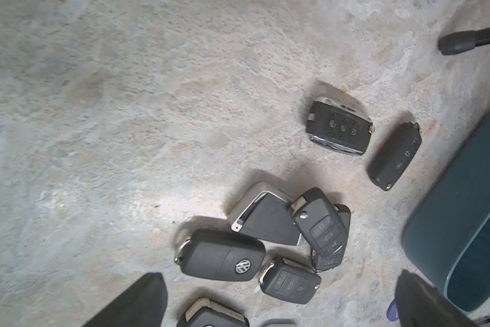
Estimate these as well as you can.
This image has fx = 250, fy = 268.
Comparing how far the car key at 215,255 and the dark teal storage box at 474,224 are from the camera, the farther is the dark teal storage box.
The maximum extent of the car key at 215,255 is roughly 7 centimeters.
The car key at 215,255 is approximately 3 centimeters in width.
